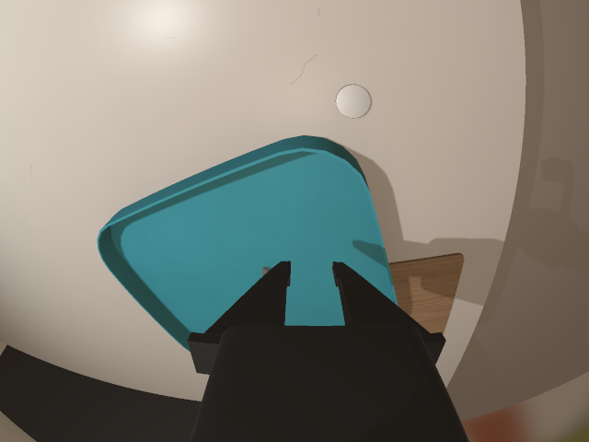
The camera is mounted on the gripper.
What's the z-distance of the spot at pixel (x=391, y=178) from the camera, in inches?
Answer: It's 8.1in away.
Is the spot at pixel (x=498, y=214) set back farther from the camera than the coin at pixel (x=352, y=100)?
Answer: Yes.
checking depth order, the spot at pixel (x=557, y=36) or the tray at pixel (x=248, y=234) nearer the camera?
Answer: The tray at pixel (x=248, y=234) is closer to the camera.
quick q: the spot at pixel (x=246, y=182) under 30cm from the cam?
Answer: Yes.
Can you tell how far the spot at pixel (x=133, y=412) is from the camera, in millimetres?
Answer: I'd estimate 619mm.
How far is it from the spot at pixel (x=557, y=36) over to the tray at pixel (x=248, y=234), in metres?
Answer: roughly 1.432m
